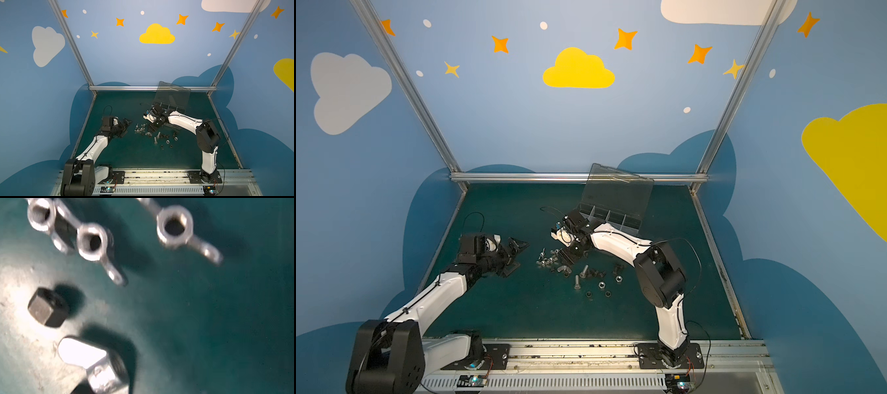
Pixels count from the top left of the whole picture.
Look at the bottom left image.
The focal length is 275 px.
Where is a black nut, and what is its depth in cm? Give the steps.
Position in the image: (47, 307)
Edges: (32, 295), (64, 321)
Size in the image = √((64 − 32)² + (321 − 295)²) = 41 px
Real size ≈ 2.2 cm
Depth = focal length × real size / size in the image = 275 × 2.2 / 41 = 14.8 cm
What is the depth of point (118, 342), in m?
0.158
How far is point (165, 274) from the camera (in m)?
0.150
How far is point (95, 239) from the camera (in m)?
0.153
